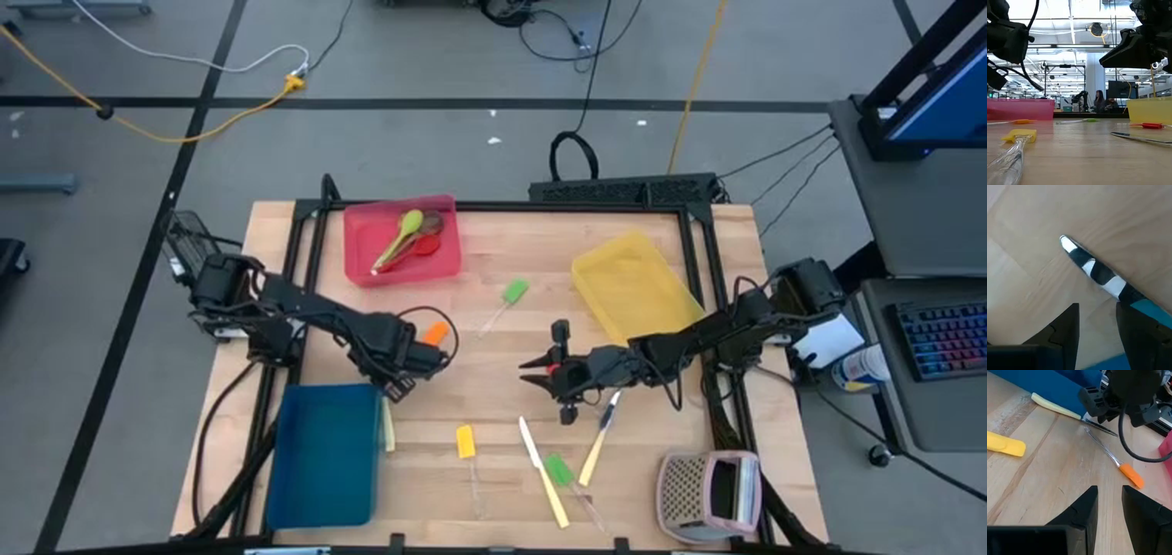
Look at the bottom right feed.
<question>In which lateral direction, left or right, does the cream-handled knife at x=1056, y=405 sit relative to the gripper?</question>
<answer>Left</answer>
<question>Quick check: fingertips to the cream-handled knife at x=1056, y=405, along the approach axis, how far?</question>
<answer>27.2 cm</answer>
